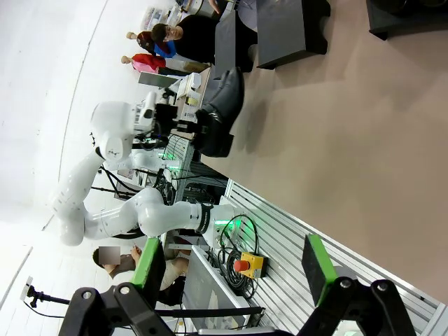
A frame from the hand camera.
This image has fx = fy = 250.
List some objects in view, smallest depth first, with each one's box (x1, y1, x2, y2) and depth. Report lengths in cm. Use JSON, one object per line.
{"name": "black tripod", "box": [27, 286, 70, 308], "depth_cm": 41.5}
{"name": "mannequin", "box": [121, 54, 208, 76], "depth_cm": 435.6}

